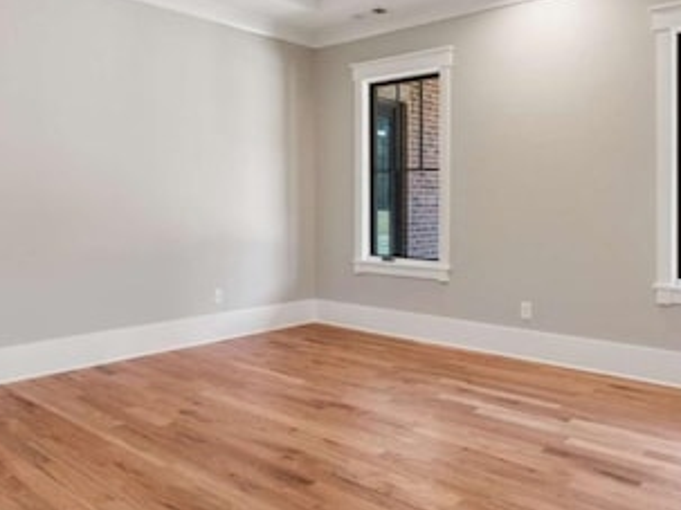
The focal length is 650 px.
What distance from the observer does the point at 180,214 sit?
517cm

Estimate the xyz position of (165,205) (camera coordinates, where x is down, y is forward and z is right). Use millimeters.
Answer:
(-403, 5046, -1371)

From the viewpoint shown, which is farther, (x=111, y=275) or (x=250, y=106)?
(x=250, y=106)

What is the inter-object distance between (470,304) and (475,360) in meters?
0.51

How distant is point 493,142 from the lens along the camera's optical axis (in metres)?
5.00

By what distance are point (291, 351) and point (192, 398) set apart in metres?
1.31

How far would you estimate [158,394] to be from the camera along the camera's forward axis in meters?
4.00

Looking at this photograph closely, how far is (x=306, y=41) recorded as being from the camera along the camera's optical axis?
6083mm

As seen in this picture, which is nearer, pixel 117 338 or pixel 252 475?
pixel 252 475

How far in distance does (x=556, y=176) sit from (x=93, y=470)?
349cm

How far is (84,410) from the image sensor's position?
3.69 metres

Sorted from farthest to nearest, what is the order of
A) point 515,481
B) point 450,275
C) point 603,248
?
point 450,275 > point 603,248 > point 515,481

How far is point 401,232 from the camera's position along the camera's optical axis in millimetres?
6014

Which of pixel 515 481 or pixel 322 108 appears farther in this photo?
pixel 322 108

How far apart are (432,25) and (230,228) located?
2.41m

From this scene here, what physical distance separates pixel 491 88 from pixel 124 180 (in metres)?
2.86

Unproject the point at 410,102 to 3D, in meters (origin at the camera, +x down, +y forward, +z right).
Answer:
(-1.41, 5.83, 0.63)

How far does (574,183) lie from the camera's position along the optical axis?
181 inches

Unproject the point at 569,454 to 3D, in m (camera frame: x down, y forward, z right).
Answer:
(0.89, 3.14, 1.04)

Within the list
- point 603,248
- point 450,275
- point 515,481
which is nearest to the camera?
point 515,481

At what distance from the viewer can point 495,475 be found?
2911 mm

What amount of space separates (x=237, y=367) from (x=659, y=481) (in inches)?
107

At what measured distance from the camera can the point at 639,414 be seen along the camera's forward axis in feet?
12.2
